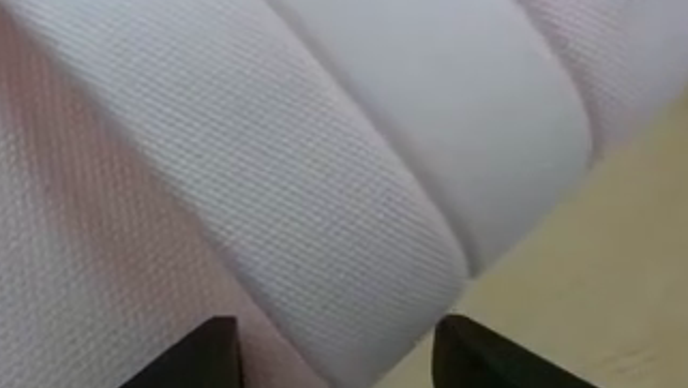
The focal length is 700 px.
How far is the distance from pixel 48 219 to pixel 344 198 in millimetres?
48

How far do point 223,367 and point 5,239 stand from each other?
42 millimetres

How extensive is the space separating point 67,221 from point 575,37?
81mm

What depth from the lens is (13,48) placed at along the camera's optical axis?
10.8 cm

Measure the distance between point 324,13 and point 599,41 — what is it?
0.040 m

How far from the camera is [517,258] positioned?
0.515 feet

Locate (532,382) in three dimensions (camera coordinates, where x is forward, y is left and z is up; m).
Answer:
(0.081, -0.021, -0.021)

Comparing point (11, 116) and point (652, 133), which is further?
point (652, 133)

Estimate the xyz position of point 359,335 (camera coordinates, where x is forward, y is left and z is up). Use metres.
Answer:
(0.095, -0.002, -0.019)

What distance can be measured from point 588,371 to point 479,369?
0.258 feet

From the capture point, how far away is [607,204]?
0.171m

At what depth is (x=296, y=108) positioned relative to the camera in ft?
0.303

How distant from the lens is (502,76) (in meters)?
0.101

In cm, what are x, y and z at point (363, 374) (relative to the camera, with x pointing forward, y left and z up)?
(9.7, -0.2, -2.5)

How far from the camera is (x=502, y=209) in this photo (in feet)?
0.342

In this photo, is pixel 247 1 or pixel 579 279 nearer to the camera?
pixel 247 1

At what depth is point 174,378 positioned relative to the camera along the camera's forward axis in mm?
80

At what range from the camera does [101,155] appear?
0.110 meters

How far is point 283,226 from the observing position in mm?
91

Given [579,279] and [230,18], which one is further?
[579,279]

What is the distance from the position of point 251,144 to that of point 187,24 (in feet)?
0.060
